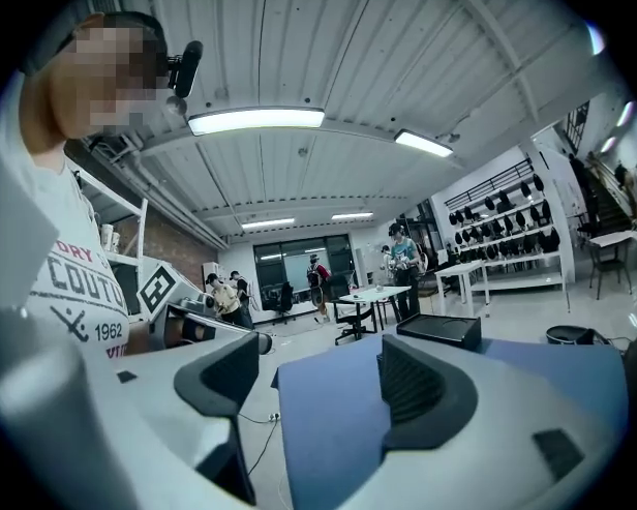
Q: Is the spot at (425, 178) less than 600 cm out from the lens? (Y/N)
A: Y
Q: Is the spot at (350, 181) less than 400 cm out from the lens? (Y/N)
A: Y
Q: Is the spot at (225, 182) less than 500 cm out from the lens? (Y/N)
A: Y
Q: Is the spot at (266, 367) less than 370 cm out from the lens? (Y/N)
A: Y
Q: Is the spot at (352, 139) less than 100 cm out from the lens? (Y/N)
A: N
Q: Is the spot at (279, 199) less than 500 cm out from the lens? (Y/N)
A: Y
